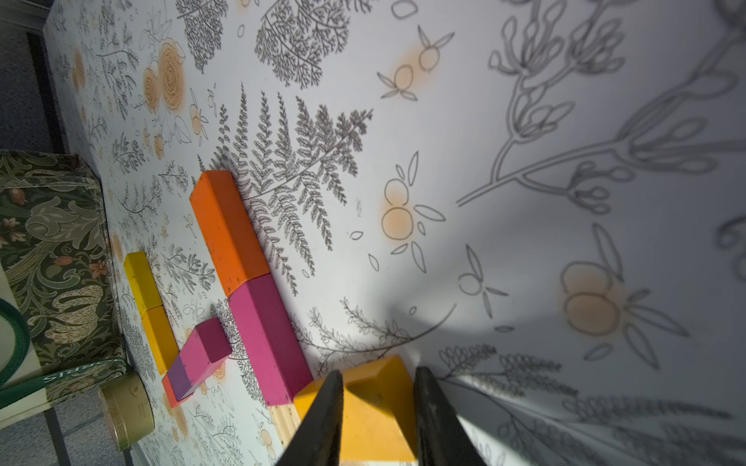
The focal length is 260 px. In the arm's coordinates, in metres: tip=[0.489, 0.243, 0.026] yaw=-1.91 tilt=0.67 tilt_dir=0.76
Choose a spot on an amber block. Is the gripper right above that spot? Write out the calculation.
Amber block: pixel (375, 416)
Spot straight below the gripper: (377, 383)
Gap right in the picture ≈ 0.000 m
Gap up in the picture ≈ -0.011 m
Picture right, in the arm's axes = (cos(yaw), sin(yaw)) = (cos(-1.91), sin(-1.91)) = (-0.333, -0.943)
Picture up, in the arm's axes = (-sin(yaw), cos(yaw)) = (0.943, -0.333)
Move = gap right × picture right + gap up × picture up = 0.000 × (-0.333, -0.943) + (-0.011) × (0.943, -0.333) = (-0.010, 0.004) m
New position = tip + move = (0.489, 0.243) + (-0.010, 0.004) = (0.479, 0.247) m
Length of the move = √((-0.010)² + 0.004²) = 0.011 m
Lined up (within 0.02 m)? 0.011 < 0.02, so yes
